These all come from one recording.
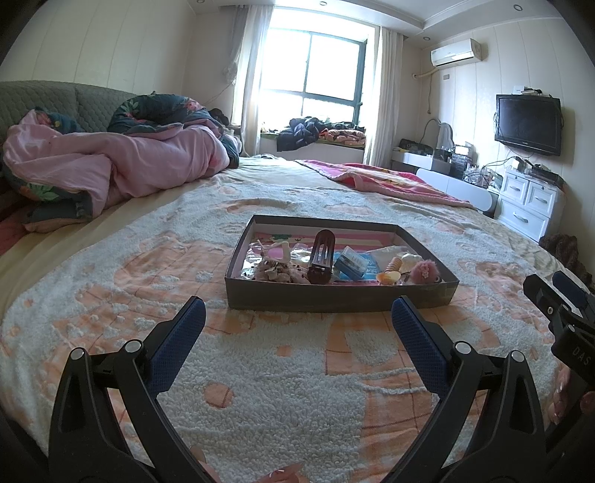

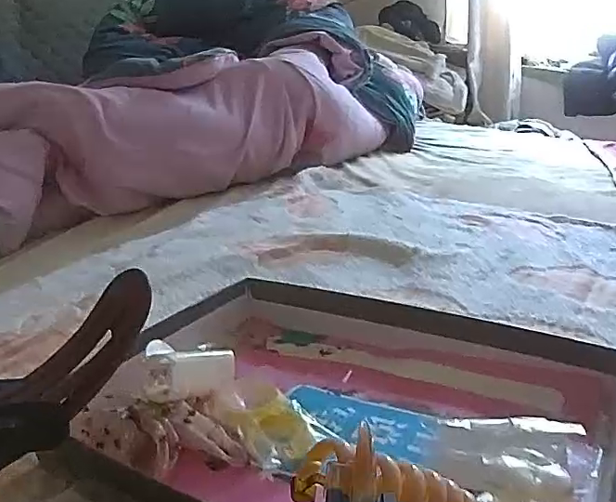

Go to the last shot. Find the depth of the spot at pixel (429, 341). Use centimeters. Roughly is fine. 39 cm.
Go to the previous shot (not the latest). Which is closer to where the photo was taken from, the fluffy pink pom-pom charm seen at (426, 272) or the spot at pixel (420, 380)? The spot at pixel (420, 380).
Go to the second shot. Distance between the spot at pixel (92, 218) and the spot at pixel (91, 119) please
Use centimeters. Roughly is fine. 15 cm.
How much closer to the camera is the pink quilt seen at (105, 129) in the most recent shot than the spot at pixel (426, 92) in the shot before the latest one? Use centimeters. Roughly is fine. 165 cm.
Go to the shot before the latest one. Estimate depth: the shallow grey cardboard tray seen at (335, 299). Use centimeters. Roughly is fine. 24 cm.
